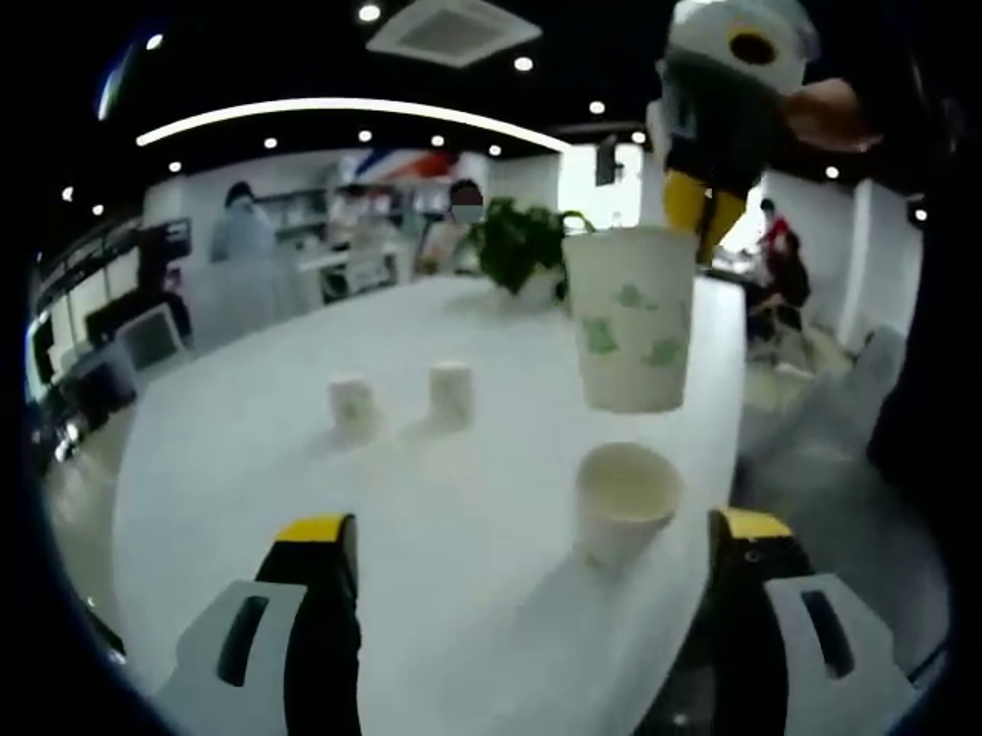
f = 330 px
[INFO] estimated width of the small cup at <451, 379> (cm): 5.1
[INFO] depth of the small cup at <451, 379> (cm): 37.3
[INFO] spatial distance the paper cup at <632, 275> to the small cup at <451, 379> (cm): 28.0
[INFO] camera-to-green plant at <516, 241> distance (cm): 70.7
